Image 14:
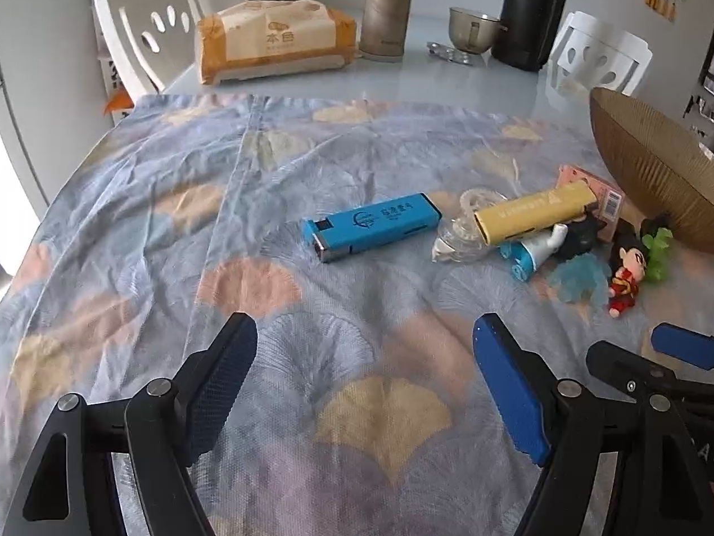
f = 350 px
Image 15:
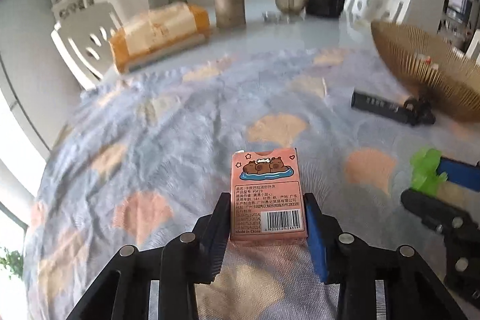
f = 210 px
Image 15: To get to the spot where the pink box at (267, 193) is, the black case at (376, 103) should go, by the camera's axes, 12.2 cm left, 7.3 cm down and 9.6 cm back.
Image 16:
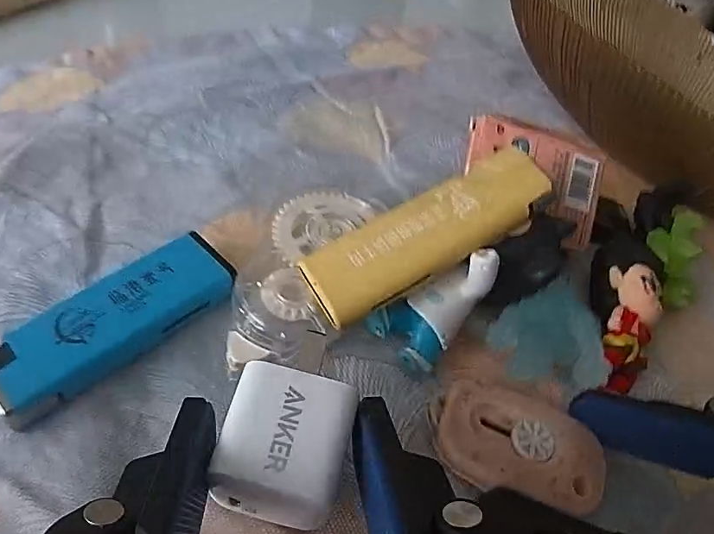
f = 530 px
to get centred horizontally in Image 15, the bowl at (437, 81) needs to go left.
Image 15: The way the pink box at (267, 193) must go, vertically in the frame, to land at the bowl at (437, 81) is up.
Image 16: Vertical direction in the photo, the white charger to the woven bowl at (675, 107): up.
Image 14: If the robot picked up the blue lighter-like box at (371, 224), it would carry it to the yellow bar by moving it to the right in the frame.
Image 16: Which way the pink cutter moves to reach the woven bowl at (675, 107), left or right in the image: right.
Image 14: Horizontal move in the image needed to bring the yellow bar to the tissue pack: left.
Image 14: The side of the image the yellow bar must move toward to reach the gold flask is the left.
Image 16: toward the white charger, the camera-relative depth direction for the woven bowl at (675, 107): closer
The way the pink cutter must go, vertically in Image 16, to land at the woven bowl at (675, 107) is up.
